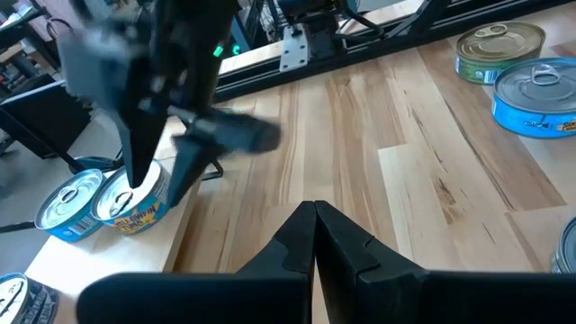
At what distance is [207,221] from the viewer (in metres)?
0.348

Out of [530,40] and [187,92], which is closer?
[187,92]

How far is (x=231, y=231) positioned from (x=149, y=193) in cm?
9.4

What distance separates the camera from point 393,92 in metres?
0.390

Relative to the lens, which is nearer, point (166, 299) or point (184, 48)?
point (166, 299)

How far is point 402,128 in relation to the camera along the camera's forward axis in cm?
34.0

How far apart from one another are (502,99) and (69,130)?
140.84 inches

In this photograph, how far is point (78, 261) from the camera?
30.9cm

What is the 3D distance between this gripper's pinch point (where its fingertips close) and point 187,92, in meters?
0.152

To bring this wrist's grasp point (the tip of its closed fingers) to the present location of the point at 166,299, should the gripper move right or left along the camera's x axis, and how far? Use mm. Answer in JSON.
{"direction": "left", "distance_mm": 25}

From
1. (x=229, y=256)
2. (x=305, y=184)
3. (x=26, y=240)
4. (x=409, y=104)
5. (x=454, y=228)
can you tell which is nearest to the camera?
(x=454, y=228)

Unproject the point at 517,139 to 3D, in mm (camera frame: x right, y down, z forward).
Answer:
(220, -25, 279)

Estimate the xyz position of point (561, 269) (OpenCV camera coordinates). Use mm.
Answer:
(171, 66, 182)

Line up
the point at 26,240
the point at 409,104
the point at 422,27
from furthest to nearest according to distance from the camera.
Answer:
the point at 26,240
the point at 422,27
the point at 409,104

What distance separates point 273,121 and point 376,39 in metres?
0.208

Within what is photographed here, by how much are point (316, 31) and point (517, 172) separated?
0.331 metres

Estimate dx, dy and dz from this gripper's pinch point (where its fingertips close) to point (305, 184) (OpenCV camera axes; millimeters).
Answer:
(8, 3, 225)

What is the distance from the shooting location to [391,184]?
29.4 cm

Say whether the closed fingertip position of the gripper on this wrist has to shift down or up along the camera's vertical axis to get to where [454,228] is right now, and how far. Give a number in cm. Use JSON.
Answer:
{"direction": "down", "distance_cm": 3.4}

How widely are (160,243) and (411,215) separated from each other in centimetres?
24.2

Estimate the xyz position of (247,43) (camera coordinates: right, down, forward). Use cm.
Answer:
(-21.5, -62.2, 149.5)

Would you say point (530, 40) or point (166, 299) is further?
point (530, 40)

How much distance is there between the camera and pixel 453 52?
0.402 meters

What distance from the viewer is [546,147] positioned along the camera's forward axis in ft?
0.863

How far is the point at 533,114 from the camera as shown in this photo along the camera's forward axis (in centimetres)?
25.9

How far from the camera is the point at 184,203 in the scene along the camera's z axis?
31.6cm

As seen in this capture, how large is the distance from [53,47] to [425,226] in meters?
4.543
